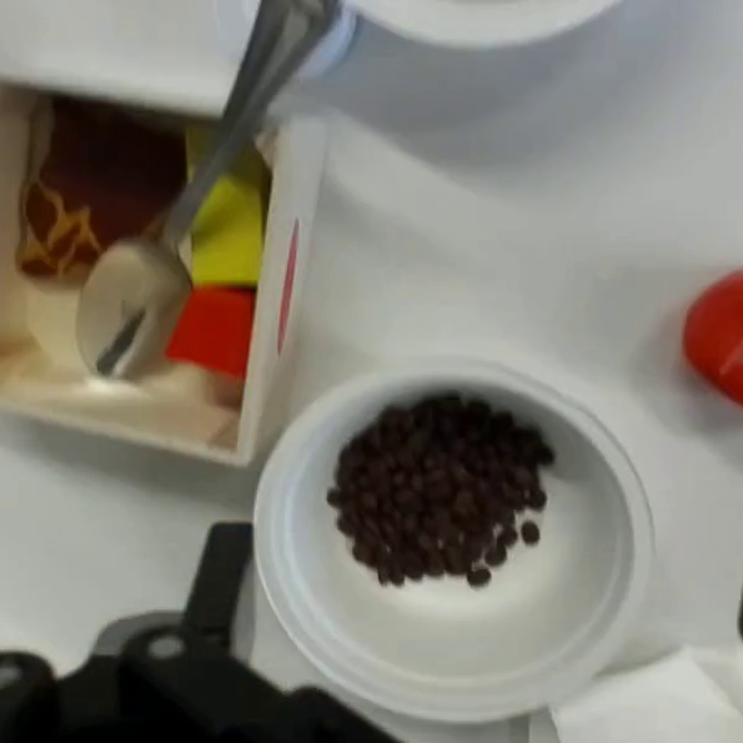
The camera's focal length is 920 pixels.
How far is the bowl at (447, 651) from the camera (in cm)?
38.4
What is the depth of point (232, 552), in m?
0.143
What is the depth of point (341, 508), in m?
0.406
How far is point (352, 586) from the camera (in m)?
0.410
